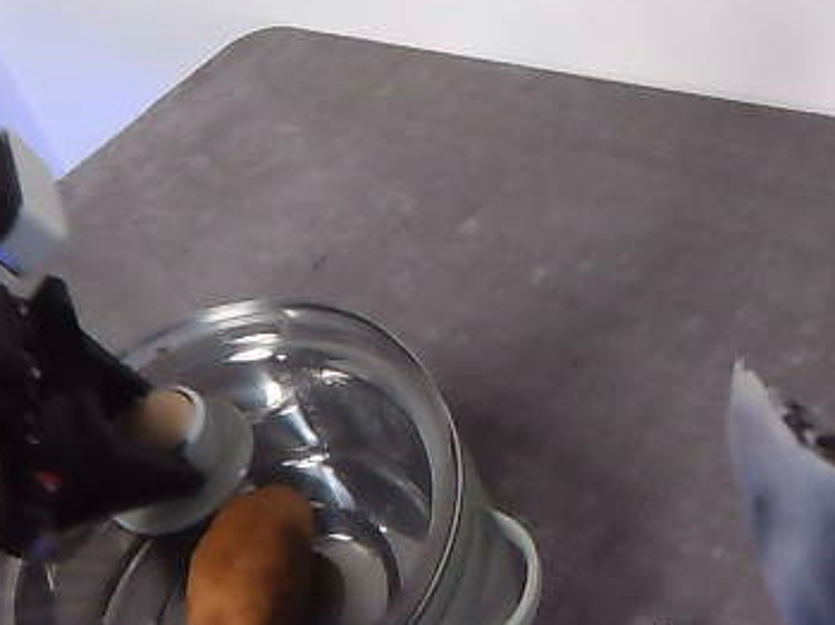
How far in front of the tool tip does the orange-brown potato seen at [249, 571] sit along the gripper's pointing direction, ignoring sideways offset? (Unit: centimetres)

29.3 centimetres more.

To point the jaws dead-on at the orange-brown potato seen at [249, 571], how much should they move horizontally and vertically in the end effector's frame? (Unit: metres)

The sideways and vertical offset from the gripper's axis to the orange-brown potato seen at [249, 571] is 0.054 metres left and 0.267 metres down.

